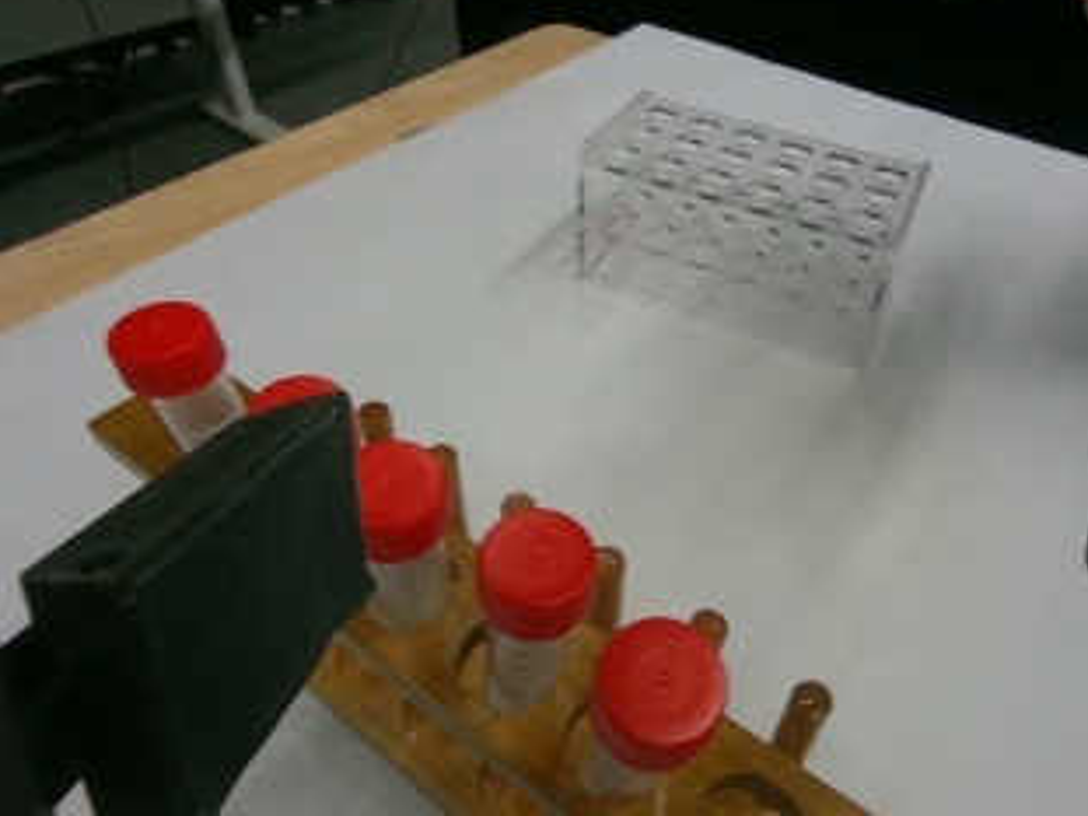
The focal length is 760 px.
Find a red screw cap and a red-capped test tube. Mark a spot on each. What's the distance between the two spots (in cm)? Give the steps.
Red screw cap: pixel (166, 351), depth: about 15.9 cm
Red-capped test tube: pixel (537, 555), depth: about 12.9 cm
Difference in the image plane: about 9.0 cm
Depth difference = 15.9 - 12.9 = 3.0 cm
Straight-line distance = sqrt(difference in the image plane^2 + depth difference^2) = sqrt(9.0^2 + 3.0^2) = 9.5 cm
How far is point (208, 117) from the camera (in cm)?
175.6
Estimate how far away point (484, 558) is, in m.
0.129
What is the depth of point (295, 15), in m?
2.219
